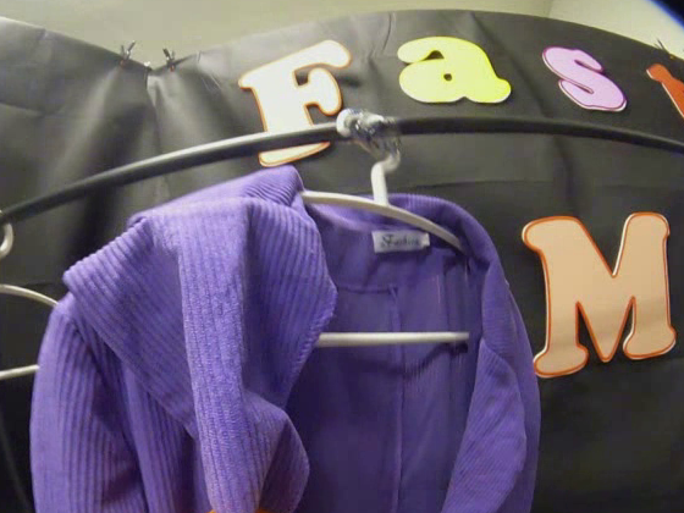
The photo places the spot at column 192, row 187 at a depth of 815 millimeters.
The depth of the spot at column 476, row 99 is 697 millimeters.
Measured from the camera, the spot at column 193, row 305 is 114 millimeters away.
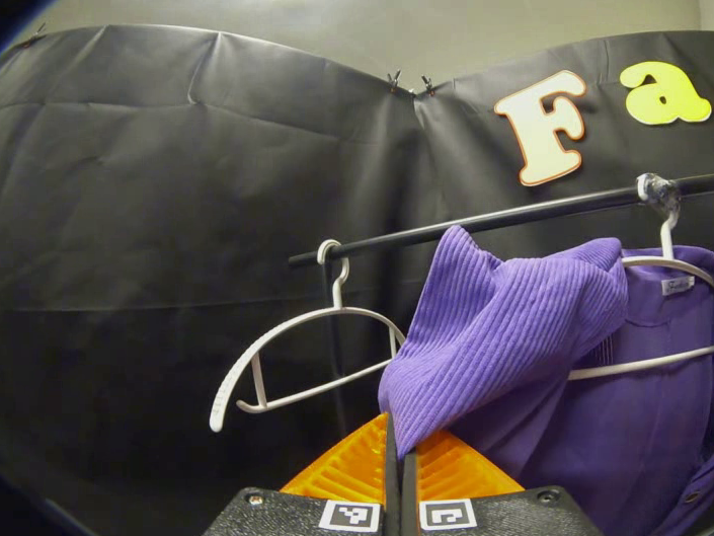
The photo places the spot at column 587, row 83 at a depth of 536 millimeters.
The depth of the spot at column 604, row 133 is 520 millimeters.
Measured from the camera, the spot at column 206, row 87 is 484 millimeters away.
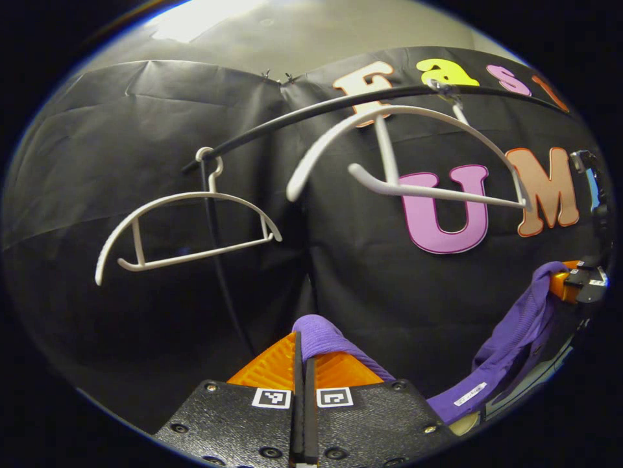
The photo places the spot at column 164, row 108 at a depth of 347 millimeters.
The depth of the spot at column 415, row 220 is 588 millimeters.
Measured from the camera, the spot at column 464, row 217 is 500 millimeters away.
